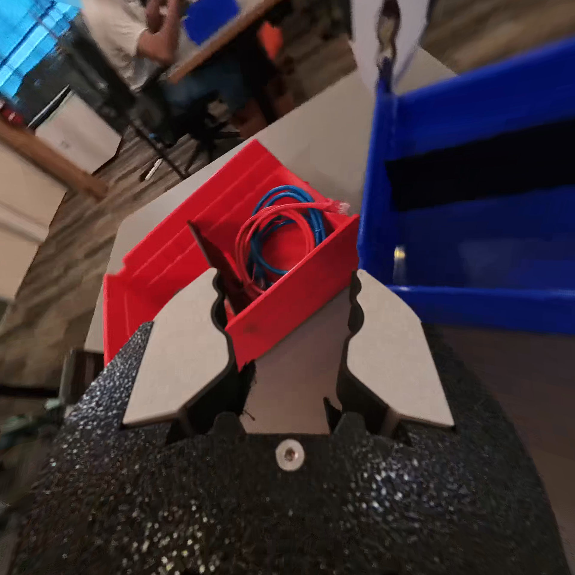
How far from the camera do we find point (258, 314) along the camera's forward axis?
213mm

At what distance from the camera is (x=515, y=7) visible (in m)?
1.328

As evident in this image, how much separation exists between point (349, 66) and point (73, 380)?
8.006 ft

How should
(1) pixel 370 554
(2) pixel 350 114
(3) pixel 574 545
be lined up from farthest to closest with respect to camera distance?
(2) pixel 350 114 → (3) pixel 574 545 → (1) pixel 370 554

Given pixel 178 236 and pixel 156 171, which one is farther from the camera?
pixel 156 171

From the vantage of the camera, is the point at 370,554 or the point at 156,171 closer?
the point at 370,554

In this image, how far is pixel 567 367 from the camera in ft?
0.572

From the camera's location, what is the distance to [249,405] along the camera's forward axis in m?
0.270

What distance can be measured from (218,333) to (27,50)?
17.752 ft

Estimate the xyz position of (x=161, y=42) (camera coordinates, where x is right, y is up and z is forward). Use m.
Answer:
(-0.664, 1.291, 1.269)

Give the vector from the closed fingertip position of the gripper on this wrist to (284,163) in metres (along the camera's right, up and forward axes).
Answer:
(-0.007, 0.216, 0.293)

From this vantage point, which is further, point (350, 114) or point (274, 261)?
point (350, 114)

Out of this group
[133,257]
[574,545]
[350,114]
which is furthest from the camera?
[350,114]

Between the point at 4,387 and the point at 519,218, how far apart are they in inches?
85.25

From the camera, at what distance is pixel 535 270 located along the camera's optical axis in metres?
0.205

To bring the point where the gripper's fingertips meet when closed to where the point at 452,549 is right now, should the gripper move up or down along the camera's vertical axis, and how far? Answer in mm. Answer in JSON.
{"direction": "down", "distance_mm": 51}

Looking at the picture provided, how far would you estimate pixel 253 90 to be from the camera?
1472mm

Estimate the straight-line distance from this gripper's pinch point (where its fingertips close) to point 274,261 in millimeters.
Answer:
200

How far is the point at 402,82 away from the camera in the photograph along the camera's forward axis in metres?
0.387

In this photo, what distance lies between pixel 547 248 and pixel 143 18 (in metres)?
2.108

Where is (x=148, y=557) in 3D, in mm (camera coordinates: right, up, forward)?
(-22, -42, 38)

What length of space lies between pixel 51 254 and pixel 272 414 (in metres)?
4.090

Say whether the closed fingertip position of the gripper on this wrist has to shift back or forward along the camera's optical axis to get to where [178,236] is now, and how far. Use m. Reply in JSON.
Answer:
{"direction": "forward", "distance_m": 0.199}

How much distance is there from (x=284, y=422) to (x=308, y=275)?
0.154 m

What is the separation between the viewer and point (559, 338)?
0.599ft

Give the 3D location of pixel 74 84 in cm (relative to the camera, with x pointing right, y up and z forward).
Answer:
(-293.5, 279.1, 332.3)

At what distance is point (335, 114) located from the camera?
43.0 cm
